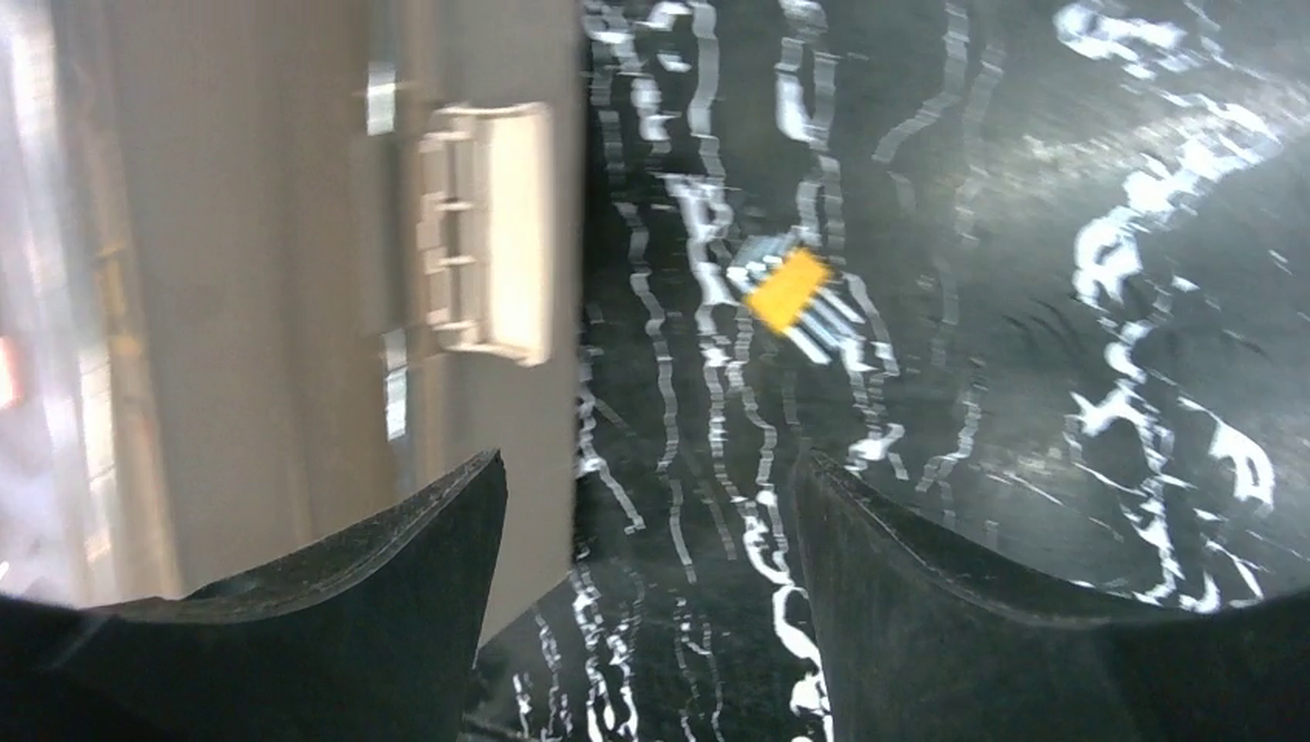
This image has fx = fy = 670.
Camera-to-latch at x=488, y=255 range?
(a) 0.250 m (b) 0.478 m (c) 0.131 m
(a) 0.250 m
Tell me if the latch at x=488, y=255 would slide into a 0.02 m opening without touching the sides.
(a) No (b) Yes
(a) No
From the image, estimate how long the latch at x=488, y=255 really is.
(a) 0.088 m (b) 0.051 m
(a) 0.088 m
